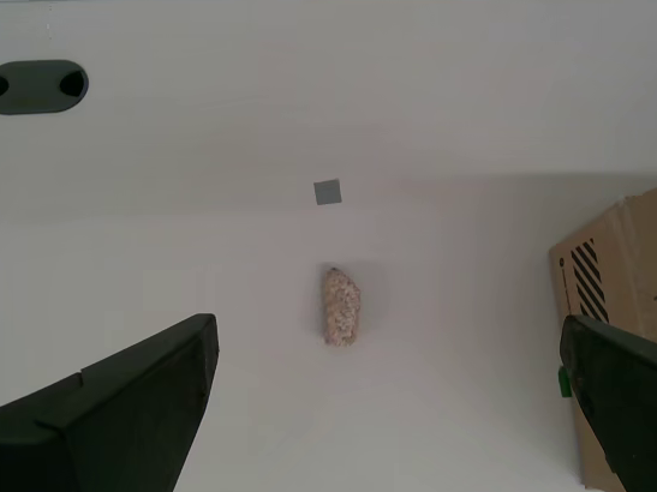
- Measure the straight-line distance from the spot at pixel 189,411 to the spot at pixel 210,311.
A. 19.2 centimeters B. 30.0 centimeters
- B
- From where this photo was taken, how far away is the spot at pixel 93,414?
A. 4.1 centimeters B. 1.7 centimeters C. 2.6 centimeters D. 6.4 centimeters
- D
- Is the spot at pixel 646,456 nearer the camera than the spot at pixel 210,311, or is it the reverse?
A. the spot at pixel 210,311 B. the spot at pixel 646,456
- B
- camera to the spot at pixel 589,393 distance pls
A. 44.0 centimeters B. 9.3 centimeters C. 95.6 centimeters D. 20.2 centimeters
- B
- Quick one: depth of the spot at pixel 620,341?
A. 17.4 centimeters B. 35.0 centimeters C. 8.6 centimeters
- C
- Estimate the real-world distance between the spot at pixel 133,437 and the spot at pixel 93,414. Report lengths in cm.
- 1.2 centimeters
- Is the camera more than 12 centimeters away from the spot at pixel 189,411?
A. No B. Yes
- A
